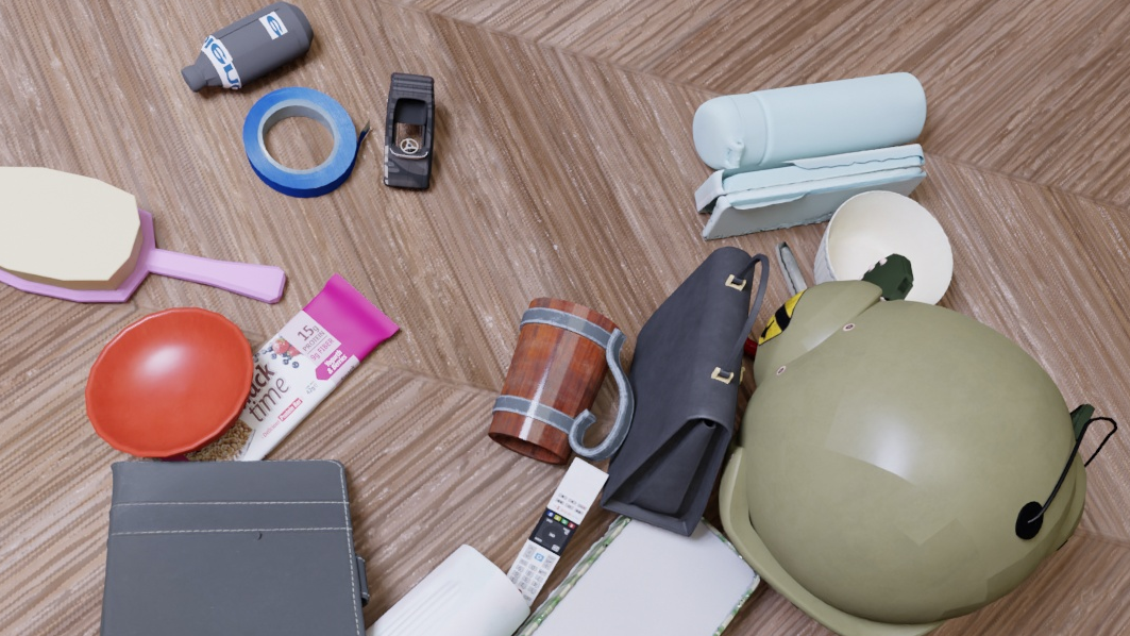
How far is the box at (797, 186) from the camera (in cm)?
85.6
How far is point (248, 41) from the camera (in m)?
0.786
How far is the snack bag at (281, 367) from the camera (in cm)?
75.4
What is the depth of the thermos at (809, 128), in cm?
88.0
